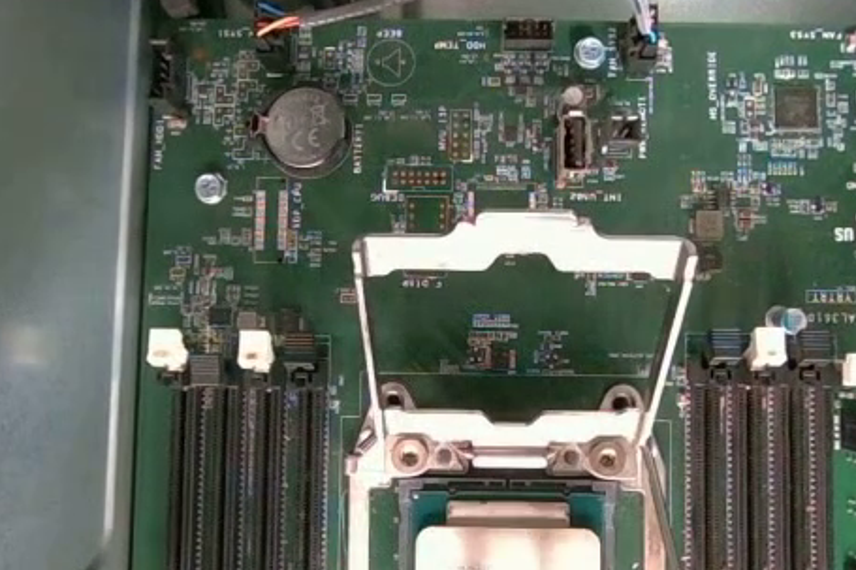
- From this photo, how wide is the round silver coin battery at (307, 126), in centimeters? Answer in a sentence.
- The estimated width of the round silver coin battery at (307, 126) is 2.1 cm.
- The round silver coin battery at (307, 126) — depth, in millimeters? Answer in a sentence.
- The range from the camera to the round silver coin battery at (307, 126) is 181 mm.
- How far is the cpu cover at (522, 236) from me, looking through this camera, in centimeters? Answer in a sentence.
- The cpu cover at (522, 236) is at a depth of 12.7 cm.
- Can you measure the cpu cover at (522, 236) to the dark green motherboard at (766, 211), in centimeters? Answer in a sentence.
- The 3D distance between the cpu cover at (522, 236) and the dark green motherboard at (766, 211) comes to 8.8 cm.
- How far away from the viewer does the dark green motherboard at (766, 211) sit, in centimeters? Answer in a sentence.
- The z-distance from the camera to the dark green motherboard at (766, 211) is 18.5 cm.
